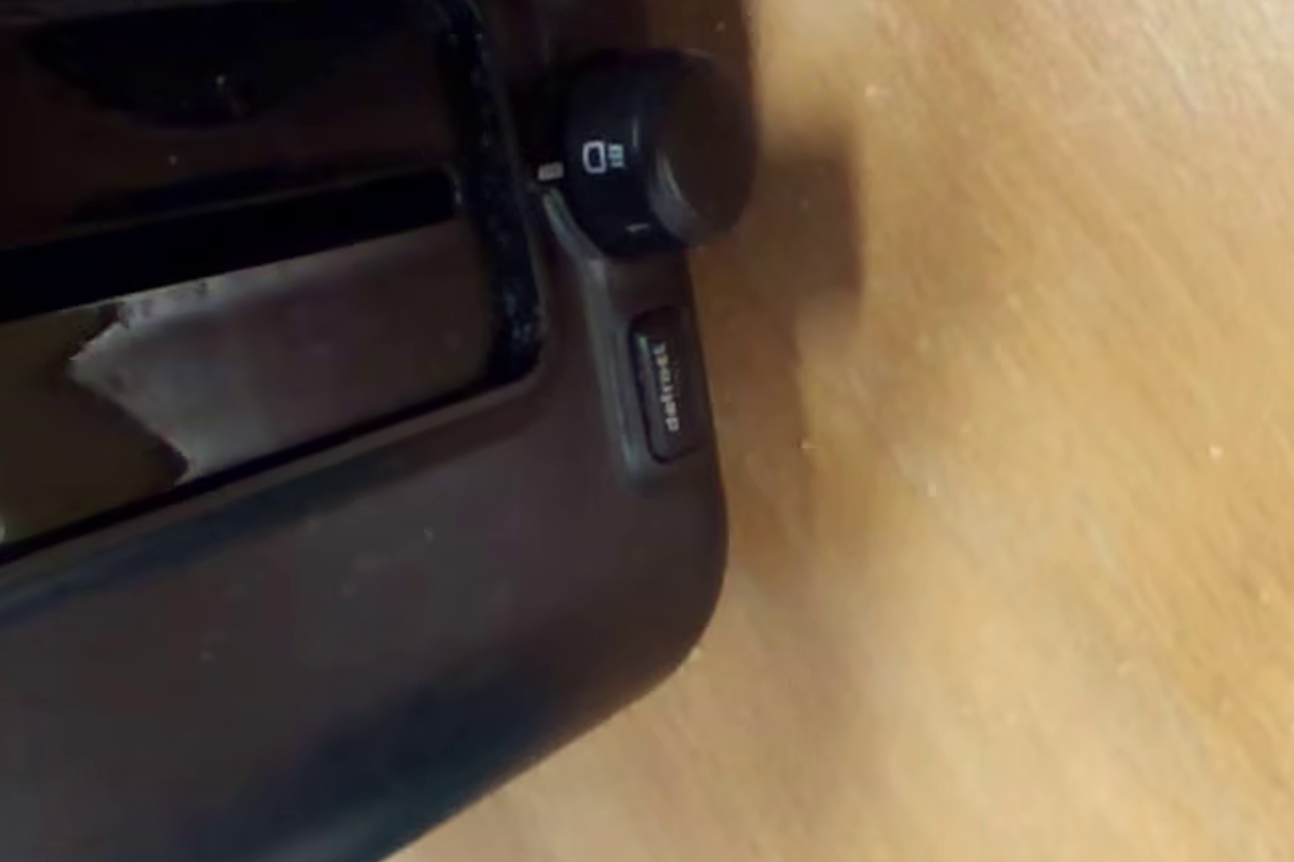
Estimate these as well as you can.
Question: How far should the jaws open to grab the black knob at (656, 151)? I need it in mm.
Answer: 38 mm

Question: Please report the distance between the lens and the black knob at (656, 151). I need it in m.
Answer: 0.269 m

